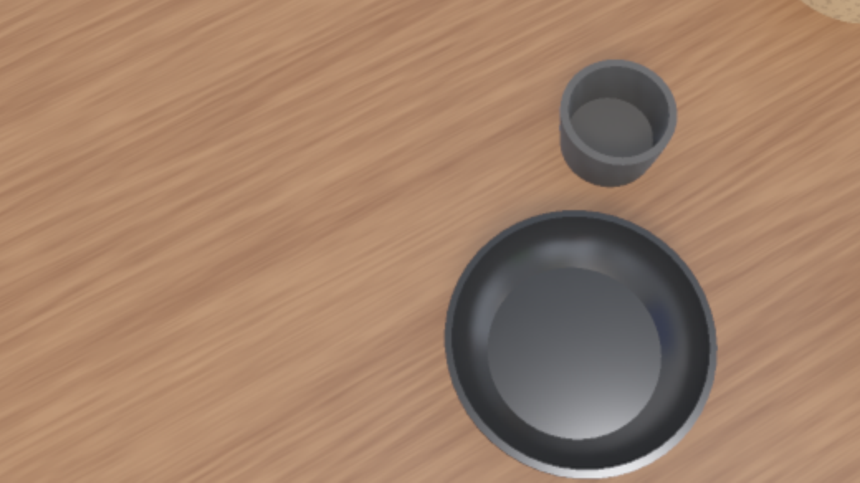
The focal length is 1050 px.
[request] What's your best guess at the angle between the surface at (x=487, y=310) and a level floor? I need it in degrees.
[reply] 34
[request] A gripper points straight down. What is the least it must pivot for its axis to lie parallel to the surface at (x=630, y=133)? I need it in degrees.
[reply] 90
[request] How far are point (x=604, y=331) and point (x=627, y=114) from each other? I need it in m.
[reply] 0.077
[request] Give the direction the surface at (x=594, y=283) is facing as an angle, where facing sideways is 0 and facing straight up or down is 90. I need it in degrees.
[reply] 90
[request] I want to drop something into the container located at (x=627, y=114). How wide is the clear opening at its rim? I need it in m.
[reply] 0.033
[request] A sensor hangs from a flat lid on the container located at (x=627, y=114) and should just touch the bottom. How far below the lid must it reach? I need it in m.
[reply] 0.020
